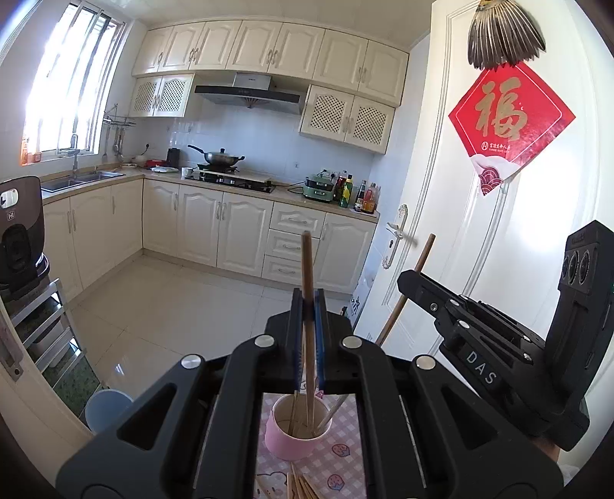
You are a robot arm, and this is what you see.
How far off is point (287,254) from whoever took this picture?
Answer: 1.874 m.
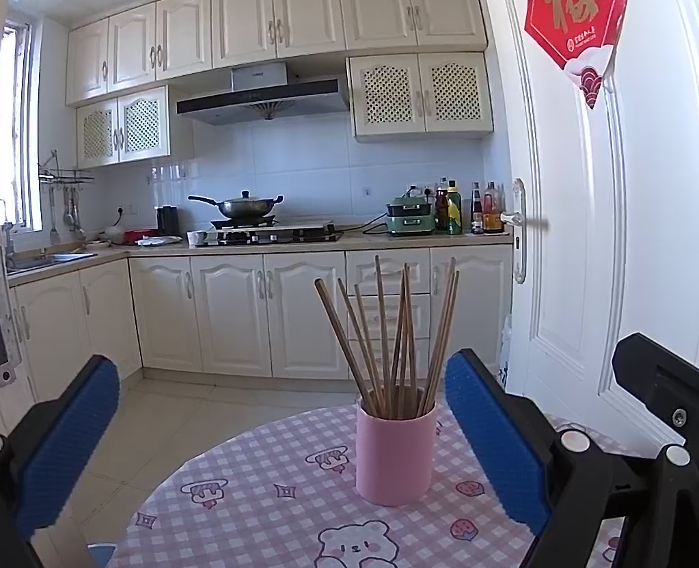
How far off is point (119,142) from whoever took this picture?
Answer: 2.230 m.
